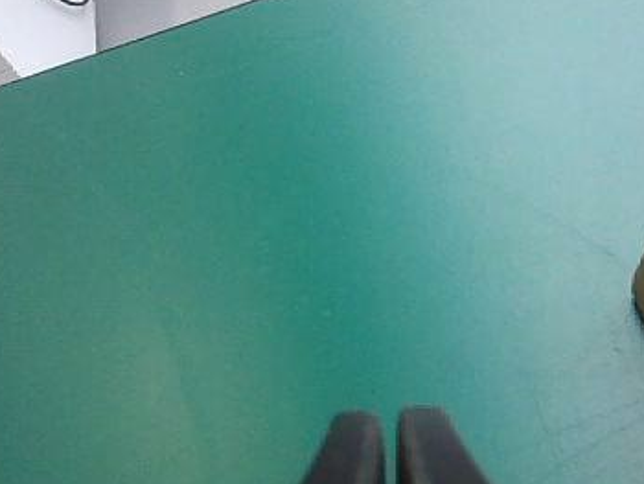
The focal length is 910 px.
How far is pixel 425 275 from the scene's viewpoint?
0.45 meters

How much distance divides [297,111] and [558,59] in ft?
0.50

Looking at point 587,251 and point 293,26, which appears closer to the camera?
point 587,251

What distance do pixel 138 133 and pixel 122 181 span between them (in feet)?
0.12

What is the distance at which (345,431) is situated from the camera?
0.11 m

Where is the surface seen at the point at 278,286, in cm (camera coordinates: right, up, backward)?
(-2.2, -2.3, -47.6)

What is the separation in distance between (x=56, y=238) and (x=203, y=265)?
102 millimetres

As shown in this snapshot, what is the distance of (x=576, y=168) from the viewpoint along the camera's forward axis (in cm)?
45.6

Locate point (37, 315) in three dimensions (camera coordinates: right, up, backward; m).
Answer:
(-0.156, -0.041, -0.517)

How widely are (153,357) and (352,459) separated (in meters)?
0.39

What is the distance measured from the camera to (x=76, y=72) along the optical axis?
0.62 meters

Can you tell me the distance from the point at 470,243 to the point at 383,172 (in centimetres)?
7.0

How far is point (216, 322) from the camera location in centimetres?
47.6

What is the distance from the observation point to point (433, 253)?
17.97 inches

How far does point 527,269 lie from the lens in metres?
0.43

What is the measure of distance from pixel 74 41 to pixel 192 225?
1389 mm

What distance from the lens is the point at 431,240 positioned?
1.513ft

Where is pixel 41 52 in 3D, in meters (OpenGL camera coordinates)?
(-0.479, 0.326, -1.602)

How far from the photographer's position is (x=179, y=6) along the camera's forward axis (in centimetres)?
190.4
